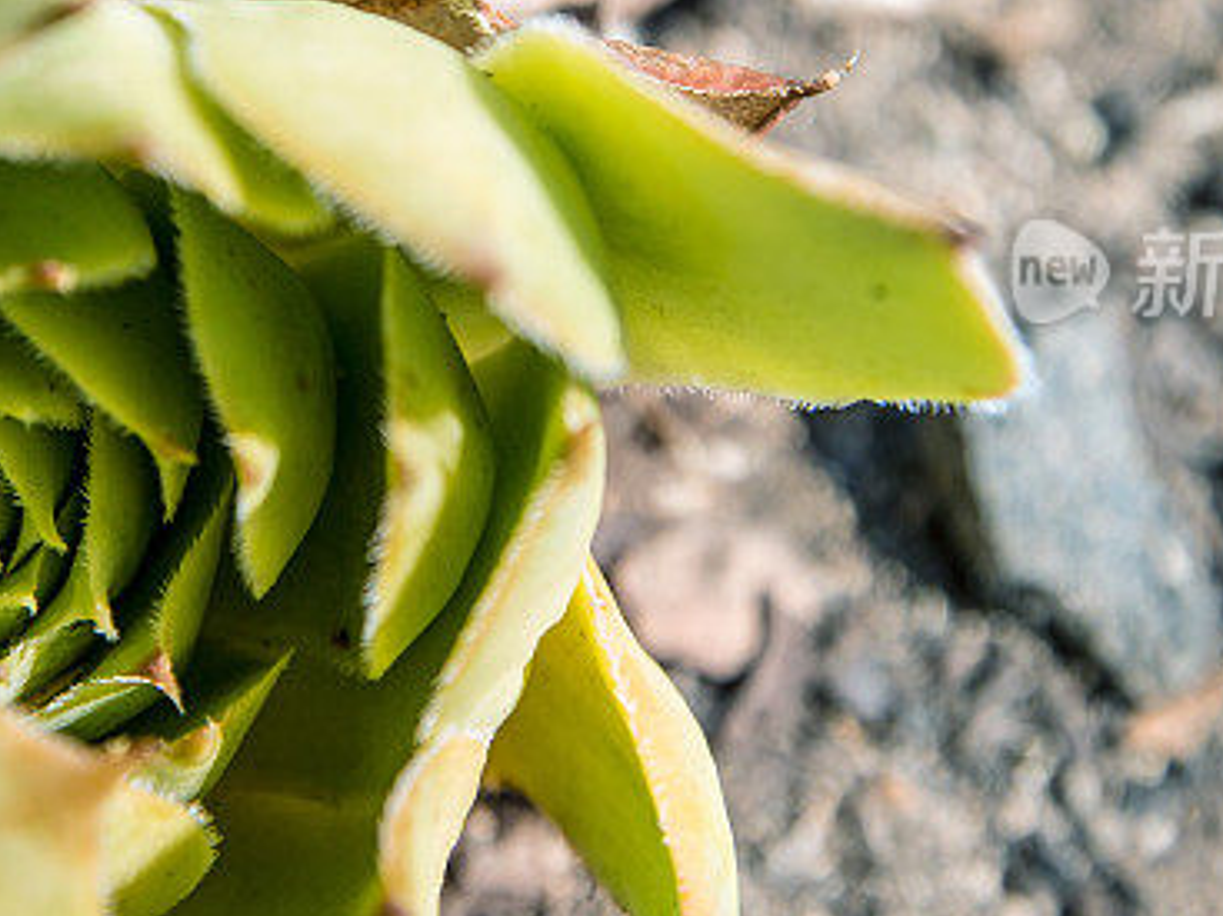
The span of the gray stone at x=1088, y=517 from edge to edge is 13 millimetres.
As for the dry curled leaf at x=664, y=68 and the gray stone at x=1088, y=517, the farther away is the gray stone.
